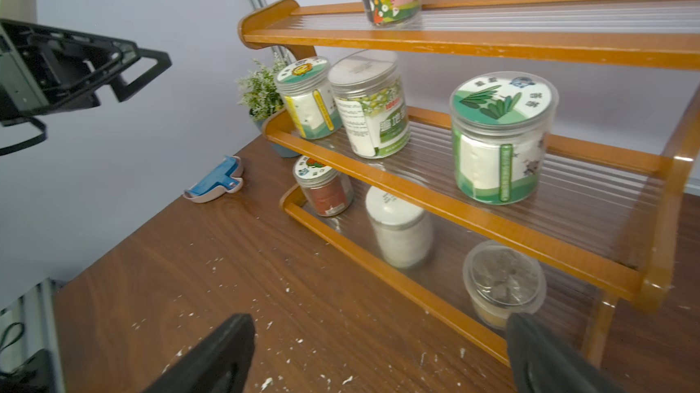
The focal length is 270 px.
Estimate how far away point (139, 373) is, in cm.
40.0
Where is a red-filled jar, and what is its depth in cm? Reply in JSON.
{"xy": [327, 189], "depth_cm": 46.1}
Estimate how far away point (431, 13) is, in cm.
26.7
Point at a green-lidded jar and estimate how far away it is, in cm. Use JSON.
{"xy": [504, 105], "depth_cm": 22.5}
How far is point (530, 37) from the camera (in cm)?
17.5
